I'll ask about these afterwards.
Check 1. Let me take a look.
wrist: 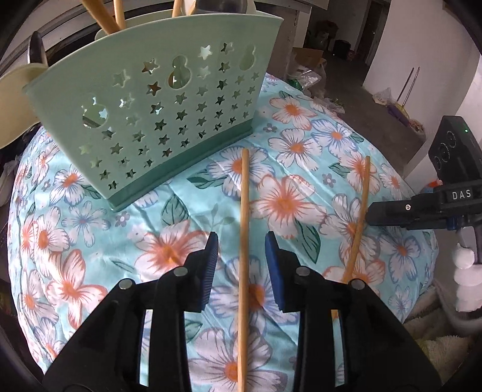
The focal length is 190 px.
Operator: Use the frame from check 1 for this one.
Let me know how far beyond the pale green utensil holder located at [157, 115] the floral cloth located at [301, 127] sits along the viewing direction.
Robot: It's 4.4 inches deeper.
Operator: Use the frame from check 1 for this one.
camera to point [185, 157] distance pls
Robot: Approximately 6.7 inches.
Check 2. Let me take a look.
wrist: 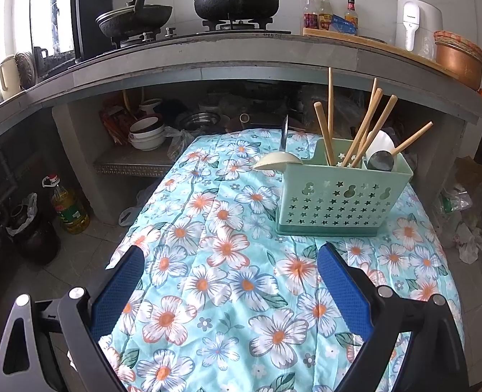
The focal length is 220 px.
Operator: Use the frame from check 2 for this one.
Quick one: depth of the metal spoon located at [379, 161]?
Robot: Somewhere near 9.4 inches.
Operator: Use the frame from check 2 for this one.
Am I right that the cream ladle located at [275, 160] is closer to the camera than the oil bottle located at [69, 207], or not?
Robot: Yep
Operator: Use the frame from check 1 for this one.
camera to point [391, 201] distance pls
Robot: 5.1 inches from the camera.
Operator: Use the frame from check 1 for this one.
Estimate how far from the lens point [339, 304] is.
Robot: 2.4 inches from the camera.
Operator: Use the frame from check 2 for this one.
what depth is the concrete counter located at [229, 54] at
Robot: Around 16.6 inches.
